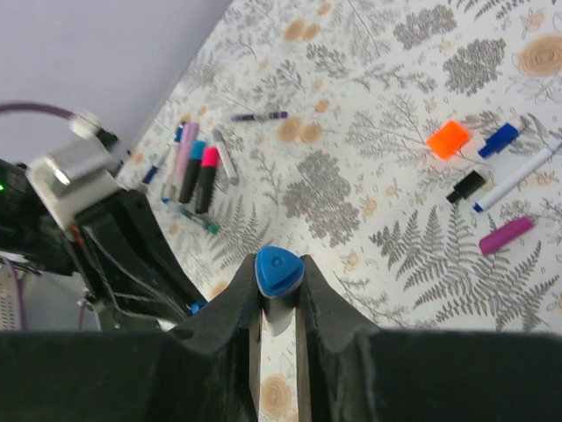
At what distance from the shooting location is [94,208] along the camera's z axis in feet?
0.99

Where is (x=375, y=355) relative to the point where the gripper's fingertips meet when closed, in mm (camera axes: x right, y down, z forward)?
(9, -7, -115)

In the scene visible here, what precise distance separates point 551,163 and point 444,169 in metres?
0.08

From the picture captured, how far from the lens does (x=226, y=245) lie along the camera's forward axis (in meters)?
0.52

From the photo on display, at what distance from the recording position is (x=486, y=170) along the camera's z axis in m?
0.33

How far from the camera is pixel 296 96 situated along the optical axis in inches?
20.82

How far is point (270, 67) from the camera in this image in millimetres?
592

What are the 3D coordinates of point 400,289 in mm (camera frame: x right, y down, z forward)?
(109, 72, 345)

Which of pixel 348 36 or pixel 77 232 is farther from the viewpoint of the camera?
pixel 348 36

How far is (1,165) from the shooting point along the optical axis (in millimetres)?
305

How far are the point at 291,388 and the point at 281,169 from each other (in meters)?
0.26

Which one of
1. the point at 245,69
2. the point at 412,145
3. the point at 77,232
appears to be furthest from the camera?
the point at 245,69

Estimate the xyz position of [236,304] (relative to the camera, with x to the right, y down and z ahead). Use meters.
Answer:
(-0.011, 0.023, 0.093)

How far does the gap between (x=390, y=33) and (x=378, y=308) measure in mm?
324

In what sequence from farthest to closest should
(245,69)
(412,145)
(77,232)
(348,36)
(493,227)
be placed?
(245,69) > (348,36) > (412,145) > (493,227) > (77,232)

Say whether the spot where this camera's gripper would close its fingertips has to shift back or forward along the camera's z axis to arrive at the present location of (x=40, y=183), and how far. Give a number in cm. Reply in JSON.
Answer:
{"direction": "forward", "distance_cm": 13.3}

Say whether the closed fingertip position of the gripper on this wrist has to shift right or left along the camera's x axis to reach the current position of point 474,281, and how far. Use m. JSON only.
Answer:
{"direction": "right", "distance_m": 0.159}

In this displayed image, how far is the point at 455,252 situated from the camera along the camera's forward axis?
0.33 metres

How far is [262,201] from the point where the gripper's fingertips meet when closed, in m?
0.35

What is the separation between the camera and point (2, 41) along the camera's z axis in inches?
27.16

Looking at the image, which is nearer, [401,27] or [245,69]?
[401,27]

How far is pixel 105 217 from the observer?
11.74 inches

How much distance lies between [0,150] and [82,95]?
0.20 m

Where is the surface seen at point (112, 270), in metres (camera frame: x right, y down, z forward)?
(-0.143, 0.050, 0.321)

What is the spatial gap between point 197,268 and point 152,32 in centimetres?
55.1

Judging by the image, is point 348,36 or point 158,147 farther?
point 158,147

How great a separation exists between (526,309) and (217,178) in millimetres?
430
